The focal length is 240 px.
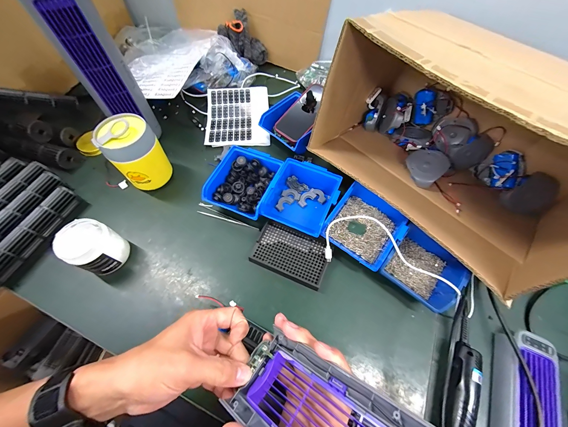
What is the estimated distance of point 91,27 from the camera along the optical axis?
0.380 metres

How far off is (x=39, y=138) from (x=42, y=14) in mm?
284

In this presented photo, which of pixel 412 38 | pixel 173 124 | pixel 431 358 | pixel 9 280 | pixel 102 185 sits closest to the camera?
pixel 412 38

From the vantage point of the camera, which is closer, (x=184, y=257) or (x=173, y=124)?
(x=184, y=257)

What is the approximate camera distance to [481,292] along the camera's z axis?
16.77 inches

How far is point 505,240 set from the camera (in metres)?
0.428

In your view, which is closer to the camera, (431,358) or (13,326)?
(431,358)

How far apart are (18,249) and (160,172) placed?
0.275 meters

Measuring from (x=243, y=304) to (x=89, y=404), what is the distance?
230mm

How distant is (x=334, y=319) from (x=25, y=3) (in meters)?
0.662

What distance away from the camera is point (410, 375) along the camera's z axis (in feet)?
1.205

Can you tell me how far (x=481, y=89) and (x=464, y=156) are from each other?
282 mm

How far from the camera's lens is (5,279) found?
42.3 cm

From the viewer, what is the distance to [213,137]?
593 millimetres

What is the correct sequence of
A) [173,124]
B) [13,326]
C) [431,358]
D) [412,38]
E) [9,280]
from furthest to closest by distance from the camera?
[13,326]
[173,124]
[9,280]
[431,358]
[412,38]

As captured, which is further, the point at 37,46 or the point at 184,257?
the point at 37,46

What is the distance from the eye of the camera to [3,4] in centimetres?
50.6

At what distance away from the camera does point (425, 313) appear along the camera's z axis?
0.406m

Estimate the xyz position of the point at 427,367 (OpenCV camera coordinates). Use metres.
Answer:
(0.224, 0.239, 0.375)

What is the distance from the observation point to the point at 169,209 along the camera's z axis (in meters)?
0.513

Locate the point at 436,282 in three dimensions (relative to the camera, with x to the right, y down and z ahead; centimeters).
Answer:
(26.7, 12.0, 42.2)

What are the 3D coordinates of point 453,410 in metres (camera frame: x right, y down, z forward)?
(0.231, 0.268, 0.327)

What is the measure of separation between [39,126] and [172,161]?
11.24 inches
